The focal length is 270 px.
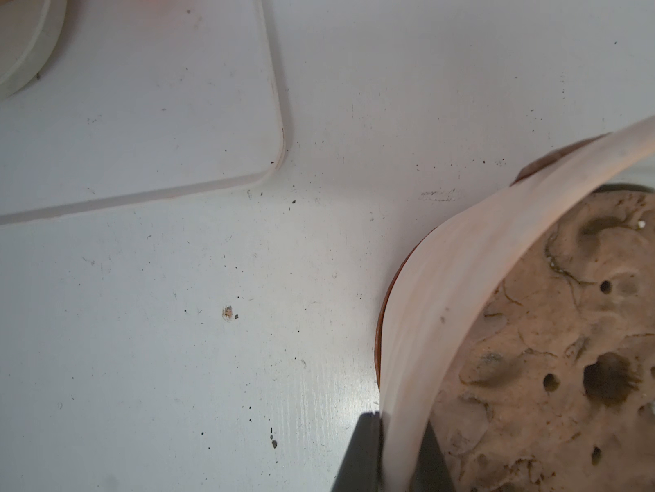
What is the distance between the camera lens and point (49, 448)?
0.803 ft

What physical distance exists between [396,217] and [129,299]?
0.694 ft

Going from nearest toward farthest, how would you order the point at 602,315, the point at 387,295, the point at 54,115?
the point at 602,315, the point at 387,295, the point at 54,115

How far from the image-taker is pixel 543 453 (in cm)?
9.3

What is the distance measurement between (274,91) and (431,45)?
122mm

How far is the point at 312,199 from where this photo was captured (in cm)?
21.4

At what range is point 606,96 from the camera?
186mm

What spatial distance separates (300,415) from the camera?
0.214m

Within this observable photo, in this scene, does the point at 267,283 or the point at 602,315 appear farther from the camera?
the point at 267,283

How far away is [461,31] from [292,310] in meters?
0.237

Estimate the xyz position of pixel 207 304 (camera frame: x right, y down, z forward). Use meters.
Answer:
(-0.088, 0.043, 0.224)

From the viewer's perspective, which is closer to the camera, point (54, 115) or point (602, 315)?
point (602, 315)

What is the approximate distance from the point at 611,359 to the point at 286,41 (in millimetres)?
265

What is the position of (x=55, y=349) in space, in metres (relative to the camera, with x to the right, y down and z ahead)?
(-0.204, 0.075, 0.243)

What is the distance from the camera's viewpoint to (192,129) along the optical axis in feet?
0.755

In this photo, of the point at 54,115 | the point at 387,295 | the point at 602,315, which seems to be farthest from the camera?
the point at 54,115

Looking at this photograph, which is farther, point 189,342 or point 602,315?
point 189,342

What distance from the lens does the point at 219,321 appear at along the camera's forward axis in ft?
0.730

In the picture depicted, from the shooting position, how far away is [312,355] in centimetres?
21.2

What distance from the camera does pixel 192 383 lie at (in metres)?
0.226

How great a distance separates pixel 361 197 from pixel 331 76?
0.087 m

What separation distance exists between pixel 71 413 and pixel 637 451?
1.165 feet

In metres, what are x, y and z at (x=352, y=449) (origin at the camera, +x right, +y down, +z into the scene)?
(0.007, 0.048, 0.067)
